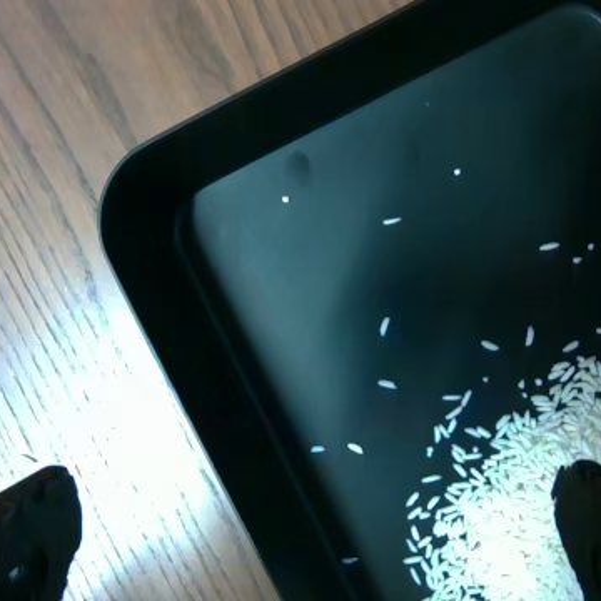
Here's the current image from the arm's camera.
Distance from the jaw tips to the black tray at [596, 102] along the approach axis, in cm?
12.2 centimeters
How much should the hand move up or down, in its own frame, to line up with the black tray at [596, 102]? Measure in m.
up by 0.053 meters
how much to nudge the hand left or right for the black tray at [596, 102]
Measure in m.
right by 0.096 meters
